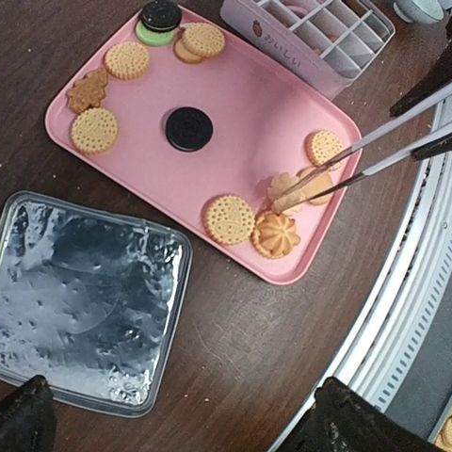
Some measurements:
Question: Q: in the gripper's frame, how should the end effector translate to align with the black sandwich cookie at pixel (161, 14) in cm? Leave out the unit. Positive means left and down.
Answer: (2.7, -19.0)

Question: Which ways, and how much each, should the gripper shift so its fingertips land on the pink tray at pixel (262, 110) in cm? Leave out the unit. Count left and down and forward as positive.
Answer: (-8.3, -7.9, 28.5)

Question: How far apart are the jaw tips and the crinkled silver tray at pixel (84, 284) in cm? Leave out the unit.
Answer: 21.1

Question: distance camera the black sandwich cookie at pixel (161, 14)
(in cm) Leave out the unit.
Answer: 29.5

